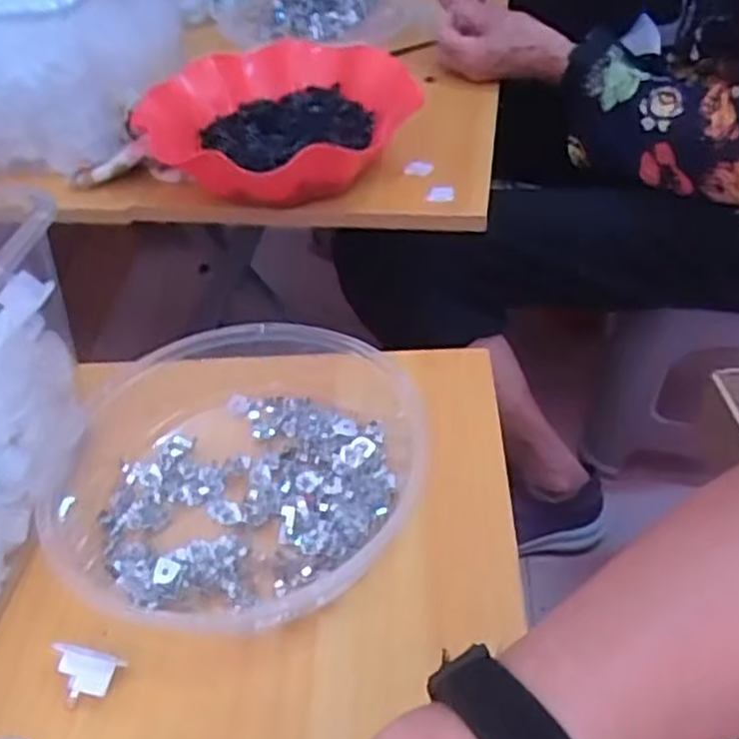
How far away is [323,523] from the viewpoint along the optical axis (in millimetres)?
386

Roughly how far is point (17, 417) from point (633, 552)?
289 millimetres

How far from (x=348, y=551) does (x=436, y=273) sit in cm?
43.4

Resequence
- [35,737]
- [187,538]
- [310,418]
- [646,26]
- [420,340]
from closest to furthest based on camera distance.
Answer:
1. [35,737]
2. [187,538]
3. [310,418]
4. [420,340]
5. [646,26]

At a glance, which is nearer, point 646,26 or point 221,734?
point 221,734

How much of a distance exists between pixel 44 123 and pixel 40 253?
334 mm

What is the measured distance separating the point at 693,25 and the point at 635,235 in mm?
193

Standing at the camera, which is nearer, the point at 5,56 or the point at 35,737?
the point at 35,737

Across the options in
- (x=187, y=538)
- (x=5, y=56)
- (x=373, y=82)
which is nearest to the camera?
(x=187, y=538)

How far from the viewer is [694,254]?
0.716 m

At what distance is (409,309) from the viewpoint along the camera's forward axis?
0.812m

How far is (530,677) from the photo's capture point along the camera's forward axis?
8.85 inches

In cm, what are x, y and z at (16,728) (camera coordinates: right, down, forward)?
(-15.1, 15.4, 33.2)

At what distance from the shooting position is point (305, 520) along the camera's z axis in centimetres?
38.9

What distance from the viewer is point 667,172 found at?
2.246ft

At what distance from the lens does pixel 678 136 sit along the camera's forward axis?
0.650 m

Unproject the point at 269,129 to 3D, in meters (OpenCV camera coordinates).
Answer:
(-0.088, -0.211, 0.671)

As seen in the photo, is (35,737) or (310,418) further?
(310,418)

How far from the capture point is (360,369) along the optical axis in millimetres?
452

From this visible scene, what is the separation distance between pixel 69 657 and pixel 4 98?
0.500 metres

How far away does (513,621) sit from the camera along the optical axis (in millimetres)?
351

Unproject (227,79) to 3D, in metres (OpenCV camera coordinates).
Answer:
(-0.130, -0.264, 0.695)

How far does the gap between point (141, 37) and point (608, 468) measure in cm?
75.1
